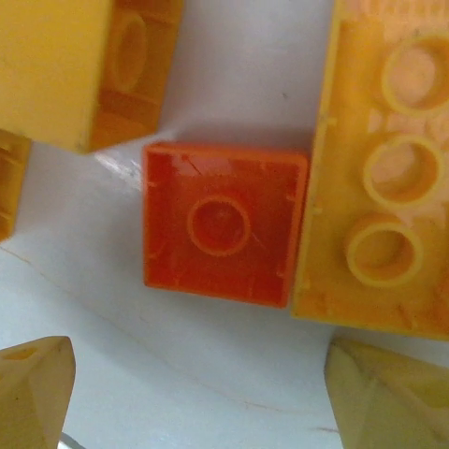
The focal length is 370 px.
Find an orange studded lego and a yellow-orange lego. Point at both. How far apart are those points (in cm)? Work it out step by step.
Orange studded lego: pixel (224, 205), depth ~ 7.8 cm
Yellow-orange lego: pixel (403, 189), depth ~ 6.7 cm
Gap across the image ~ 3.2 cm
Depth gap = 7.8 - 6.7 = 1.1 cm
Straight-line distance = sqrt(gap across the image**2 + depth gap**2) = sqrt(3.2**2 + 1.1**2) = 3.4 cm
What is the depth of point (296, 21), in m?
0.071
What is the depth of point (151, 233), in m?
0.078
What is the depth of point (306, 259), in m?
0.074
